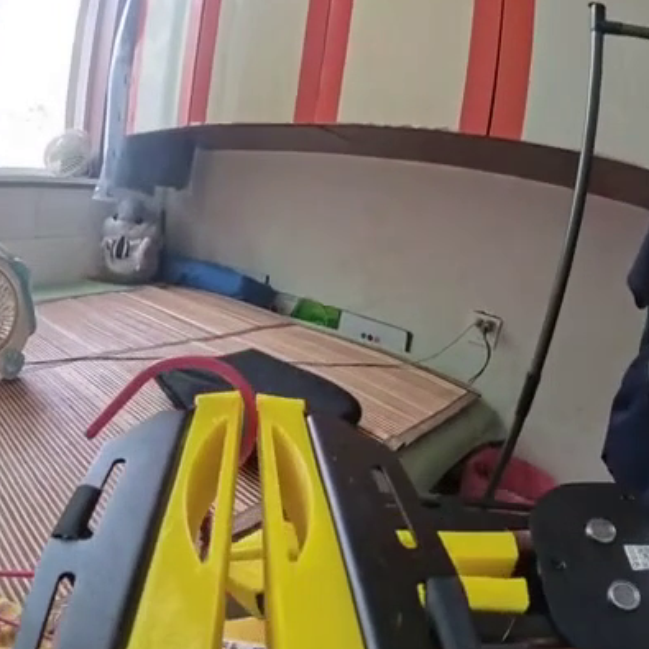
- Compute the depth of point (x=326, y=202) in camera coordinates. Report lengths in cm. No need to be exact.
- Approximately 220 cm.
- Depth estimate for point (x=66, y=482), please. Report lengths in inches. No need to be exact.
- Approximately 27 in.
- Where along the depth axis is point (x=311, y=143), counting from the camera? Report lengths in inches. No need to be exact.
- Approximately 75 in.
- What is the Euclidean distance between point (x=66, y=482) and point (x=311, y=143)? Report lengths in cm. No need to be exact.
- Approximately 164 cm.
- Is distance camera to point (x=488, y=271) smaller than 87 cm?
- No.
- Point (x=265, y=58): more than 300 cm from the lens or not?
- No.
